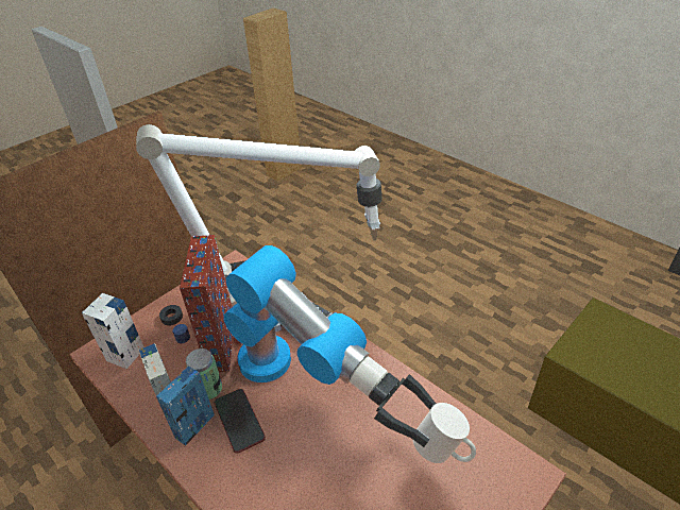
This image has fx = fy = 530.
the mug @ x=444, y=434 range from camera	1.01 m
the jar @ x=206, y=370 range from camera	1.24 m
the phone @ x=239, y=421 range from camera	1.25 m
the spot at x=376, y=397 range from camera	1.07 m
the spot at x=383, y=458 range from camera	1.18 m
